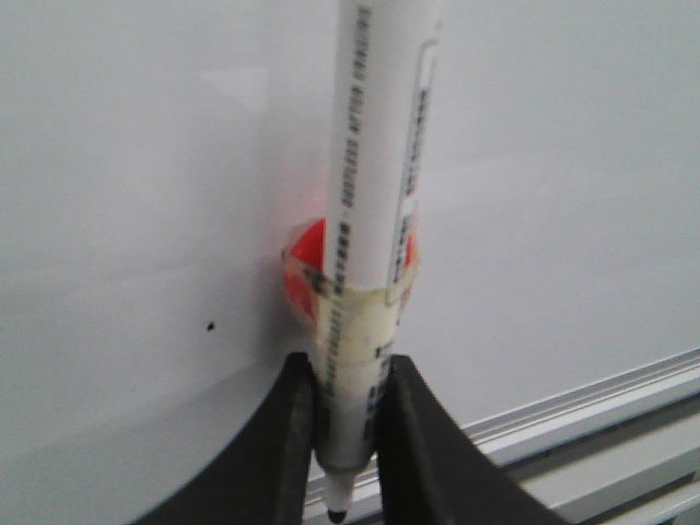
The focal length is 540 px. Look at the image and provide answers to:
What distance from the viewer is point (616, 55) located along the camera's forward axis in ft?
0.411

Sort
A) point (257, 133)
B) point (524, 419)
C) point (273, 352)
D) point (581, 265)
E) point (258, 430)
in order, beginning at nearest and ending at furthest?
point (258, 430)
point (257, 133)
point (273, 352)
point (581, 265)
point (524, 419)

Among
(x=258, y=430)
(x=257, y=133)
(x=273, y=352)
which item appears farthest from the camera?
(x=273, y=352)

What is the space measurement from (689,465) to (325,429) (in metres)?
0.203

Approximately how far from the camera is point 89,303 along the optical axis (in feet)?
0.346

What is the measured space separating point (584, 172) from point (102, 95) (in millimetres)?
112

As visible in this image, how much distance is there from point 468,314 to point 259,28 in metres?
0.091

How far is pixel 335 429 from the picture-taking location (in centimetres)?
10.8

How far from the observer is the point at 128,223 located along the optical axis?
0.101m

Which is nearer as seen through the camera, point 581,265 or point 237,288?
point 237,288

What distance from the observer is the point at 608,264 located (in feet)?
0.520

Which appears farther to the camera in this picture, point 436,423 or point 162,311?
point 162,311

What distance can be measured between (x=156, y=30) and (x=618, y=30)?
98 millimetres

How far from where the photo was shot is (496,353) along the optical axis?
15.8cm

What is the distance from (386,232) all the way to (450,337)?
0.222 ft

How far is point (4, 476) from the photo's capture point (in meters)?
0.116

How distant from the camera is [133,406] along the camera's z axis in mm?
120

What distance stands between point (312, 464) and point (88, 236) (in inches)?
3.37

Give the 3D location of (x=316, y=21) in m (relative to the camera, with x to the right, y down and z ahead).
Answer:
(-0.006, -0.039, 0.097)

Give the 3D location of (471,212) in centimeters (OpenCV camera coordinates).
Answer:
(2.9, -0.7, 13.1)

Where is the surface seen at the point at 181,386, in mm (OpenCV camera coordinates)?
(-38, 33, 122)

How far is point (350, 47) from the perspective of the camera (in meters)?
0.077
